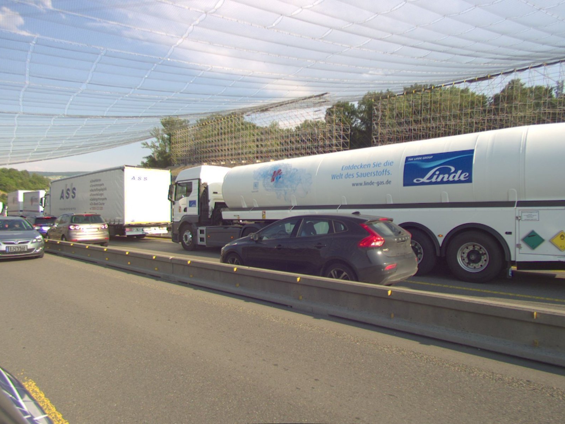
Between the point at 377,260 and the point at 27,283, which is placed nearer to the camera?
the point at 377,260

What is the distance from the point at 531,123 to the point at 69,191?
26250 millimetres

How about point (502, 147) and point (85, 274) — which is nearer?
point (502, 147)

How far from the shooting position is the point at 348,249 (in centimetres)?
549

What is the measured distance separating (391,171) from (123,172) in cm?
1439

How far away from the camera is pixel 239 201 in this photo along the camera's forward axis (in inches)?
493

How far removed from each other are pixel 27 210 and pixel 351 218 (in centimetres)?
4005

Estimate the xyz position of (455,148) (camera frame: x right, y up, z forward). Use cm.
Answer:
(379, 134, 759)

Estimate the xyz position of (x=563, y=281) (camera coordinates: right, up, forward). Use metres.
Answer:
(5.17, -1.24, 6.36)

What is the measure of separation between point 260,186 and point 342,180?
3228mm

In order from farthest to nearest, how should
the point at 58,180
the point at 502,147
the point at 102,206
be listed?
the point at 58,180
the point at 102,206
the point at 502,147

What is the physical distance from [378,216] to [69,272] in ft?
26.7

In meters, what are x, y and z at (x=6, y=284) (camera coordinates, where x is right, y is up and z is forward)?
(-5.93, -1.52, 7.75)

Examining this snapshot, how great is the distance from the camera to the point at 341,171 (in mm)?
9397

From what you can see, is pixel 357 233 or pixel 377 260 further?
pixel 357 233

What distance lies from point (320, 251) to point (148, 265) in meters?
4.77

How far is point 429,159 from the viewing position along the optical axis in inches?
309

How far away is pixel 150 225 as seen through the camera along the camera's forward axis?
763 inches

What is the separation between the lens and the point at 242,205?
1239 centimetres

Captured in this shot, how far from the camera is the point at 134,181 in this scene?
18.8 m

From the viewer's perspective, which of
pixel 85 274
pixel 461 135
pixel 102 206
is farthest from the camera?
pixel 102 206

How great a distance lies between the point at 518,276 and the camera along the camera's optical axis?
6787 mm

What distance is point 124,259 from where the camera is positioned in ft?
31.7
